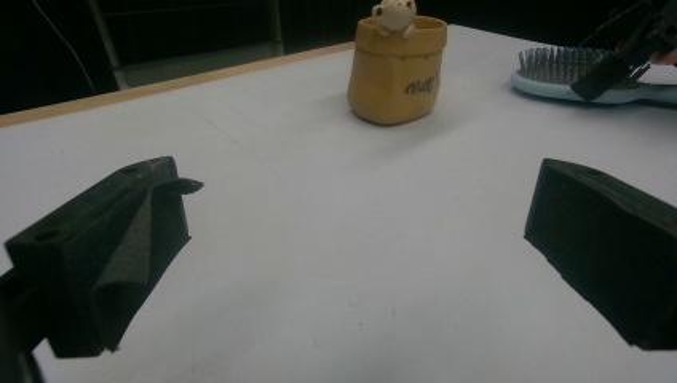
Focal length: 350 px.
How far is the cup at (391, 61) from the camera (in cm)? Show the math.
Physical size ≈ 10.0 cm
Endpoints: (354, 56), (439, 69)
Size in the image = √((439 − 354)² + (69 − 56)²) = 86 px
Depth = focal length × physical size / size in the image = 350 × 10.0 / 86 = 40.7 cm
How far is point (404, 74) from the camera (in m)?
0.384
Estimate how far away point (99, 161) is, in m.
0.342
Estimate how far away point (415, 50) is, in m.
0.371
